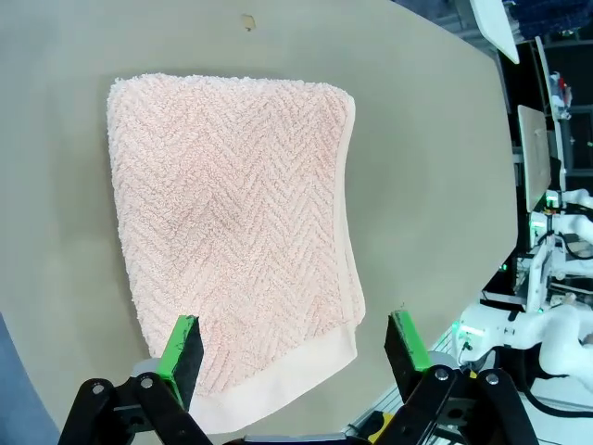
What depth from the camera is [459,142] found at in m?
0.593

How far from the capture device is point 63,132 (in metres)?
0.192

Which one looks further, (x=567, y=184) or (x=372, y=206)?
(x=567, y=184)

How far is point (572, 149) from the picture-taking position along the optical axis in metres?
3.125

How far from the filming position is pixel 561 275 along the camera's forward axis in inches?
88.47

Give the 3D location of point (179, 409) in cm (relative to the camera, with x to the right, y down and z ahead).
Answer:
(-3.4, 5.2, 8.3)

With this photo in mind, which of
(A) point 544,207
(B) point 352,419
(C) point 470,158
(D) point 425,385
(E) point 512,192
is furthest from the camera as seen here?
(A) point 544,207

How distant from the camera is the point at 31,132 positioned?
0.176 meters

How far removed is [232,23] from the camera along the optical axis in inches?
10.77

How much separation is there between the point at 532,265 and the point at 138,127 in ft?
6.796

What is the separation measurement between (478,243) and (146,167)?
0.698 metres

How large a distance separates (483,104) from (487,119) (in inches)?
1.70

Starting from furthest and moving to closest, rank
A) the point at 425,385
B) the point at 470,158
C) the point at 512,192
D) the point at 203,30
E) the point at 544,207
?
1. the point at 544,207
2. the point at 512,192
3. the point at 470,158
4. the point at 203,30
5. the point at 425,385

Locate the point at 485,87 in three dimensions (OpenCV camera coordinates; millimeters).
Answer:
(502, -370, 736)

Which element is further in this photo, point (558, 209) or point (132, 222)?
point (558, 209)

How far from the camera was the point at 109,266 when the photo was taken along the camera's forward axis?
0.221 metres

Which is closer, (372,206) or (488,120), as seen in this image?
(372,206)

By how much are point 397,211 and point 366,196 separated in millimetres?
73

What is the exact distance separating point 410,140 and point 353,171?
14.9cm

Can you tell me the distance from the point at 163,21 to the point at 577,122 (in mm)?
4709

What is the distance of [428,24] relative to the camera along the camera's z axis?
1.736 ft

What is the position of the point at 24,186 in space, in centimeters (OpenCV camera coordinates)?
(-18.6, -2.8, 17.6)

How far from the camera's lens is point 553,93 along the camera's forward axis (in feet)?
9.398
